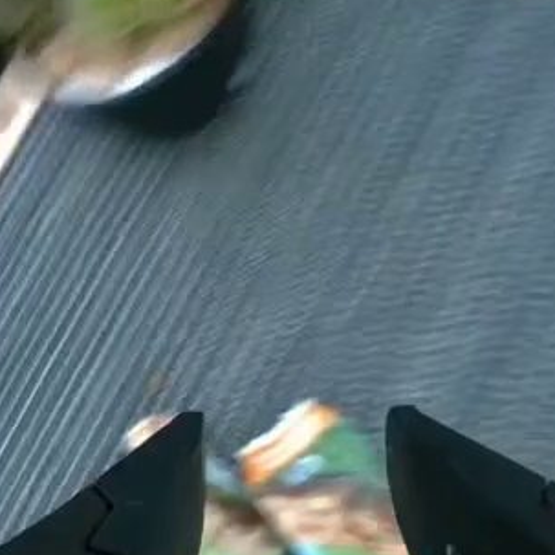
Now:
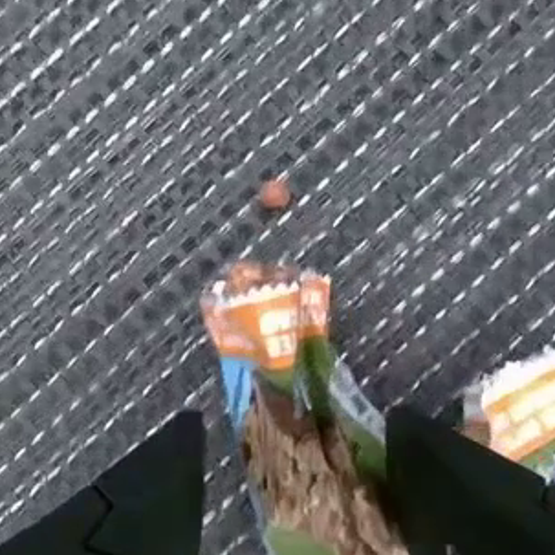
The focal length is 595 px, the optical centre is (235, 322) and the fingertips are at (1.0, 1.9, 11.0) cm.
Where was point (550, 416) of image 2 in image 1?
[295, 446]
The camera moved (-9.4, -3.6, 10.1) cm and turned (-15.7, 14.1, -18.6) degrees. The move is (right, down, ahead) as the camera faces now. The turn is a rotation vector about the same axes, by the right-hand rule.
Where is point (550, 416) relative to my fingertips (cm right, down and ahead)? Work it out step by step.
Same point in image 1: (295, 446)
Lens distortion: small
With the camera's turn undone = (295, 446) rotated by (15.7, -14.1, 18.6) degrees = (134, 272)
Disparity in x = 134 - 550 = -416 px
Pixels from centre = 134 - 235 = -101 px
Depth = (focal length * move right - pixels from centre * move ahead) / disparity = (595 * (-9.4) - (-101) * 10.1) / (-416) = (-5593 - (-1020.1)) / (-416) = -4572.9 / (-416) = 11.0 cm
Right of the camera = (x - centre x) * depth / focal length = (550 - 235) * 11.0 / 595 = 5.8 cm
Down from the camera = (y - centre y) * depth / focal length = (416 - 322) * 11.0 / 595 = 1.7 cm
Offset = (right, down, depth) - fingertips = (5.8, 1.7, 11.0) - (1.0, 1.9, 11.0) = (4.8, -0.2, 0.0) cm
If I closed now, would that point be between the fingertips? maybe
